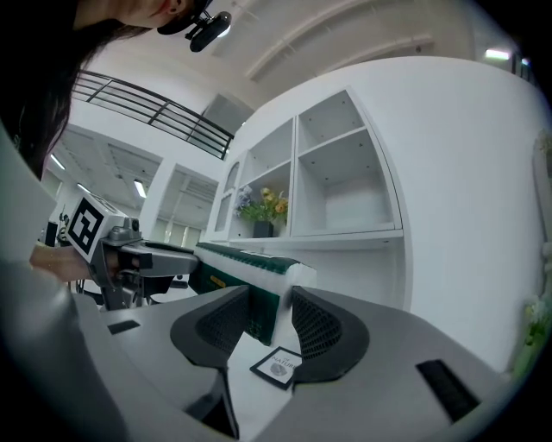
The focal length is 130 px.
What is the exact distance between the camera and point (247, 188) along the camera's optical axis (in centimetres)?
64.7

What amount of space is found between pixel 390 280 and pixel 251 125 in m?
2.552

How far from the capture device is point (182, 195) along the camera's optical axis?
2808 millimetres

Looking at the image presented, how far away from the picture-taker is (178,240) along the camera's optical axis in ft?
17.637

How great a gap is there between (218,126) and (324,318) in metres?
3.318

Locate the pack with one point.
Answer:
[246, 260]

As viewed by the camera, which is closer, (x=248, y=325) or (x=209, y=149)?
(x=248, y=325)

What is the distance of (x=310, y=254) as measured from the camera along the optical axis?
575 mm

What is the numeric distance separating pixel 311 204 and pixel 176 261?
1.492ft

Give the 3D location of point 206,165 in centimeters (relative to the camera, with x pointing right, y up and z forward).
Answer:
(-117.4, 93.2, 197.4)

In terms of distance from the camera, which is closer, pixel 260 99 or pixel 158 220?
pixel 260 99

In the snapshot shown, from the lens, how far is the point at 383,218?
1.307ft

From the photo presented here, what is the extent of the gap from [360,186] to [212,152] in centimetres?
271.4

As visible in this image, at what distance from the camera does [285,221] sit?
72.4 cm

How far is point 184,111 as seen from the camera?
1850 mm

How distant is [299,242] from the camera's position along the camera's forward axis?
1.220 ft

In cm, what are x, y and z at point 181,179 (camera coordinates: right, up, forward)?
(-185.5, 79.1, 218.8)

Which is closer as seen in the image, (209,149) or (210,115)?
(209,149)
